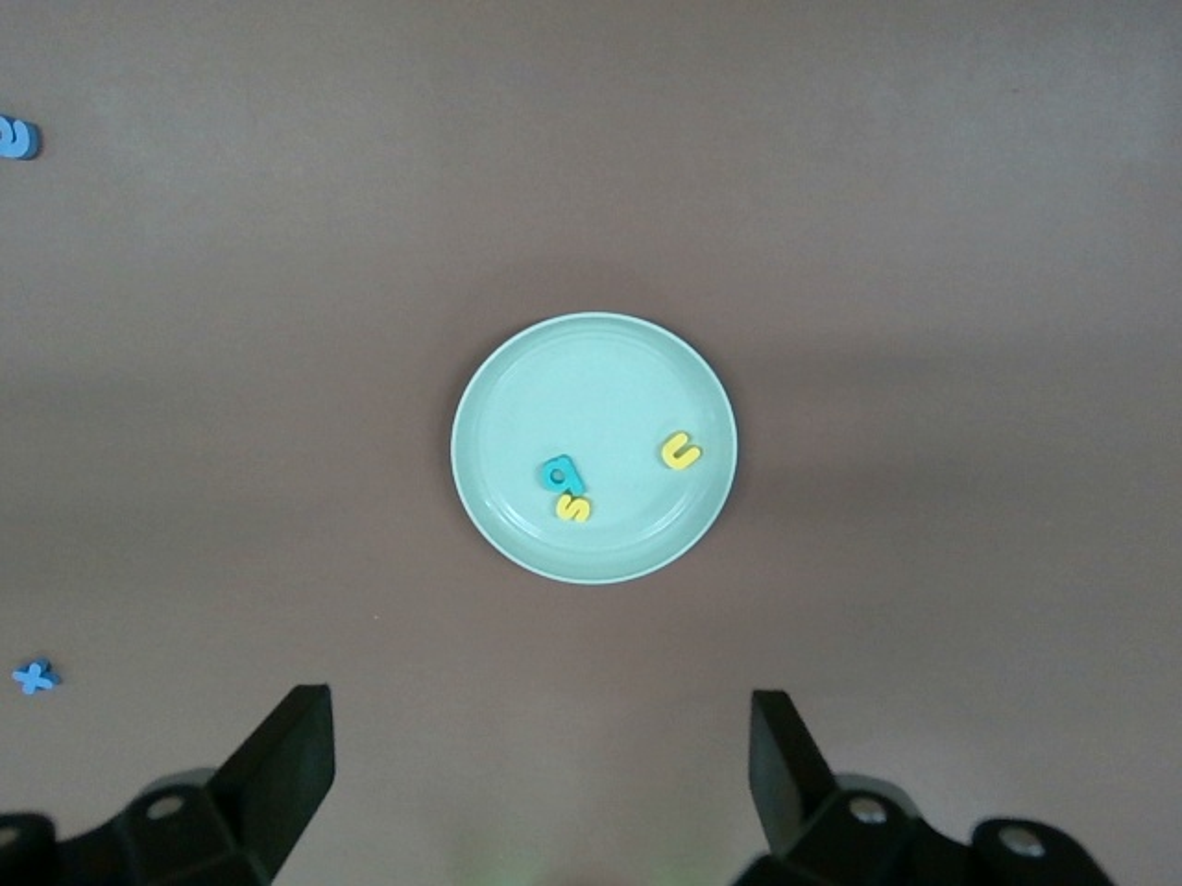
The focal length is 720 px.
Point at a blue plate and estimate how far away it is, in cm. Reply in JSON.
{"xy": [593, 388], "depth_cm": 50.3}
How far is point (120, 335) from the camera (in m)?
0.48
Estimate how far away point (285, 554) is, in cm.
53.7
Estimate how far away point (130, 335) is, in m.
0.48
